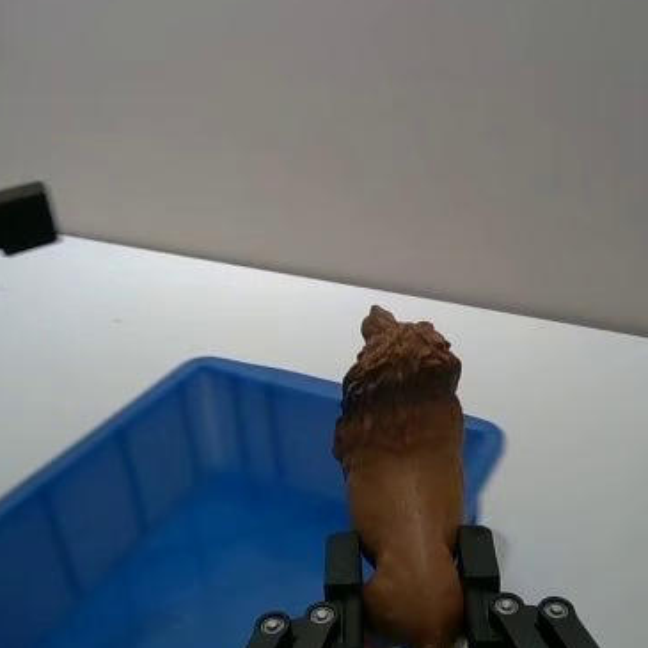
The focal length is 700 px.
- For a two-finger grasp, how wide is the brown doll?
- 27 mm.
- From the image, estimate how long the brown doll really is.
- 75 mm.
